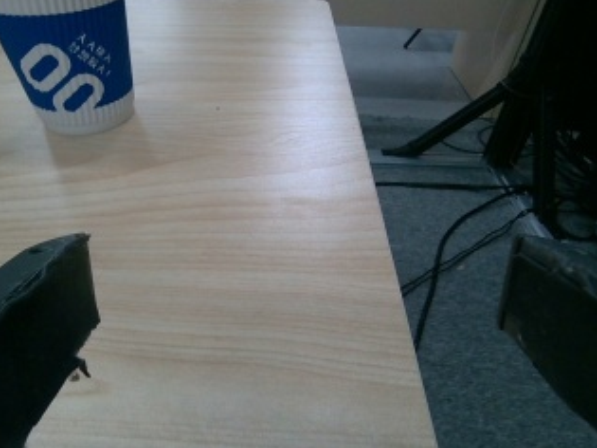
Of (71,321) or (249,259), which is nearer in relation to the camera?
(71,321)

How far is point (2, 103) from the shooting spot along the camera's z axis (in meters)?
0.260

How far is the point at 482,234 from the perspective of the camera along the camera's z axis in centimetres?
117.9

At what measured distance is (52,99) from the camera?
214 mm

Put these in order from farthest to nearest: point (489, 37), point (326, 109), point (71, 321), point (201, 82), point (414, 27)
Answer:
point (489, 37)
point (414, 27)
point (201, 82)
point (326, 109)
point (71, 321)

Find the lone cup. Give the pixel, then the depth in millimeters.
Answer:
(67, 63), 202 millimeters

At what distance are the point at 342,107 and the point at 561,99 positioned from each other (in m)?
1.224

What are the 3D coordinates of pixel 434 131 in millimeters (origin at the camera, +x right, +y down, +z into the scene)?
(441, -300, 1385)

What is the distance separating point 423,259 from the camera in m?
1.092

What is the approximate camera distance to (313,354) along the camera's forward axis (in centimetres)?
14.0

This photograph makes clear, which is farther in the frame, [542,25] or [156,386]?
[542,25]

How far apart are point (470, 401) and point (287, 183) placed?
786 mm

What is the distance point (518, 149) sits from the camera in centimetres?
135.1

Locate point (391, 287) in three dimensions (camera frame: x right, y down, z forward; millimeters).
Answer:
(36, 25, 164)

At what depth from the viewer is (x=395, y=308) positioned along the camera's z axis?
15.7 cm

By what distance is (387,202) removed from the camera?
125.7cm

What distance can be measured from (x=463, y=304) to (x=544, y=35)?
74.4 cm

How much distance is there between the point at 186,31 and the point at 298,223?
0.287 metres
